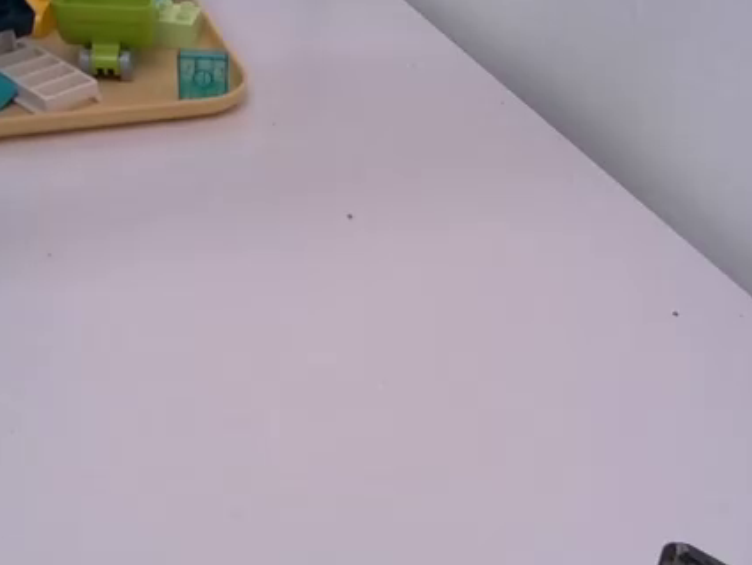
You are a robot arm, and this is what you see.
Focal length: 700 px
**Question:** Would you mind estimating how wide the teal block at [204, 68] is? Roughly is fine.
**Answer:** Maybe 3 cm.

**Question:** Range to the teal block at [204, 68]? Roughly is fine.
**Answer:** About 45 cm.

